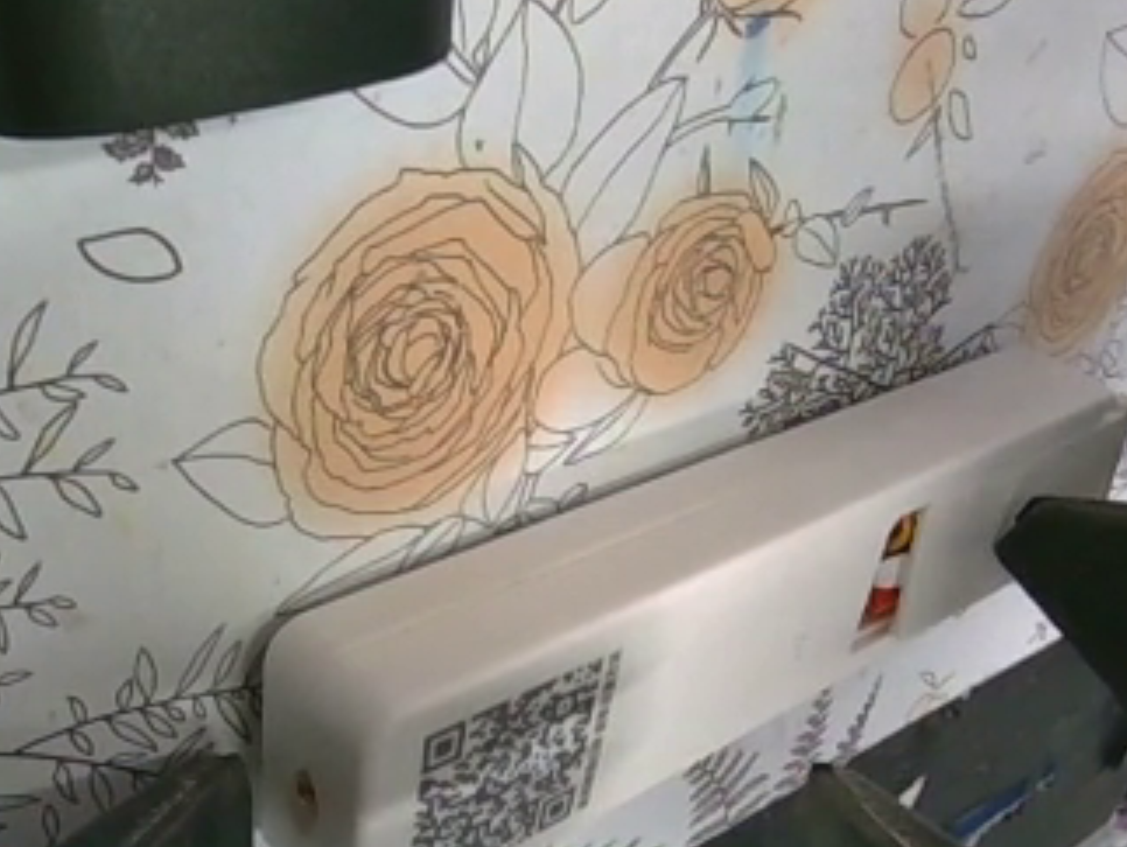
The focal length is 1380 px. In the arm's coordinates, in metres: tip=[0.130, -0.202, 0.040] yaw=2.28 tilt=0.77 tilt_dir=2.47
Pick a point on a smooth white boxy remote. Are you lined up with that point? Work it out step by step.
Smooth white boxy remote: at (488, 698)
Where the gripper would land if it went straight down: (499, 770)
Offset right in the image: about -0.001 m
Offset up in the image: about 0.011 m
Image right, in the arm's axes = (cos(yaw), sin(yaw)) = (cos(2.28), sin(2.28)) = (-0.651, 0.759)
Image up, in the arm's axes = (-sin(yaw), cos(yaw)) = (-0.759, -0.651)
Move = offset right * image right + offset up * image up = -0.001 * (-0.651, 0.759) + 0.011 * (-0.759, -0.651) = (-0.008, -0.008) m
Target = tip + move = (0.130, -0.202) + (-0.008, -0.008) = (0.122, -0.210) m
Length of the move = sqrt((-0.008)^2 + (-0.008)^2) = 0.011 m
Lined up (within 0.02 m)? 0.011 < 0.02, so yes
